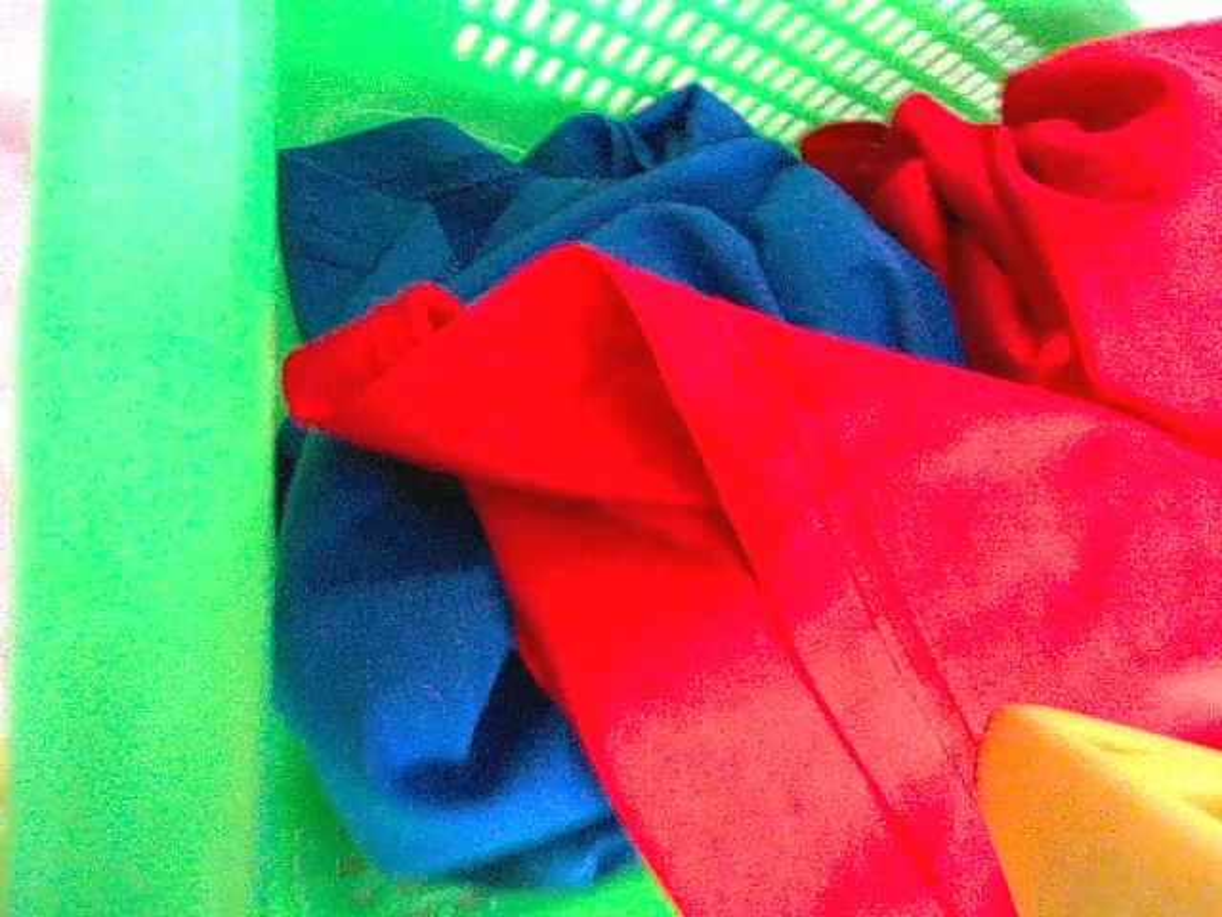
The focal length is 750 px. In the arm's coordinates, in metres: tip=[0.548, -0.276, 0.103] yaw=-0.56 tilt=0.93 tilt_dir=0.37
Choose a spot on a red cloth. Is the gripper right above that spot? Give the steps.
Red cloth: pixel (1062, 218)
Spot straight below the gripper: (465, 717)
Error right in the image ≈ 0.094 m
Error up in the image ≈ 0.097 m
Image right, in the arm's axes = (cos(yaw), sin(yaw)) = (cos(-0.56), sin(-0.56)) = (0.847, -0.531)
Image up, in the arm's axes = (-sin(yaw), cos(yaw)) = (0.531, 0.847)
Move = error right * image right + error up * image up = 0.094 * (0.847, -0.531) + 0.097 * (0.531, 0.847) = (0.131, 0.032) m
Target = tip + move = (0.548, -0.276) + (0.131, 0.032) = (0.679, -0.244) m
Distance to move = sqrt(0.131^2 + 0.032^2) = 0.135 m
Lined up (within 0.02 m)? 0.135 >= 0.02, so no
